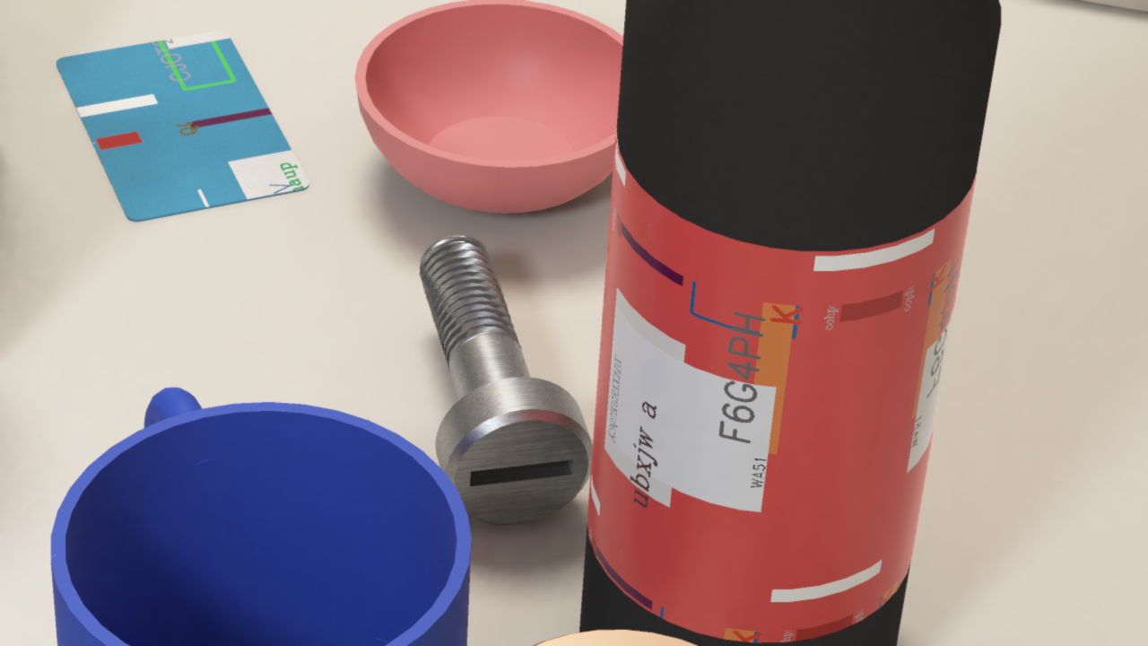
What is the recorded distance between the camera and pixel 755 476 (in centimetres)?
63.4

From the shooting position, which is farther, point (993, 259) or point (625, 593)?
point (993, 259)

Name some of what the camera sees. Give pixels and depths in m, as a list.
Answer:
- bolt [500,411]: 0.726 m
- bowl [494,102]: 0.882 m

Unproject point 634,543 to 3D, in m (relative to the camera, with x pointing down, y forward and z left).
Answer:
(0.049, 0.663, -0.013)

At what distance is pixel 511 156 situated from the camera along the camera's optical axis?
0.866 m

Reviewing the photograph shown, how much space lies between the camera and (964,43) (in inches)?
22.93

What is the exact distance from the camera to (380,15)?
0.928 meters

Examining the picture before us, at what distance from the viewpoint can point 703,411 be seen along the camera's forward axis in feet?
2.057

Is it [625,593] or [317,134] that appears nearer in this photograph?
[625,593]

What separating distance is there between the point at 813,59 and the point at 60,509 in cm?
18.4

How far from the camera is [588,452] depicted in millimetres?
737

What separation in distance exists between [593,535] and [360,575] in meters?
0.054

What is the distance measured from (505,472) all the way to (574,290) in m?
0.099

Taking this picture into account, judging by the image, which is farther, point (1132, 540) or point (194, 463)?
point (1132, 540)

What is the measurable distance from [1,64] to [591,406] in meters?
0.231

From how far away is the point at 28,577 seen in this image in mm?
725

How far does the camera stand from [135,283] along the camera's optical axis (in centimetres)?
81.7

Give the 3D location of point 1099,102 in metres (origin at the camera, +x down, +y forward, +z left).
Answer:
(-0.067, 0.911, -0.161)
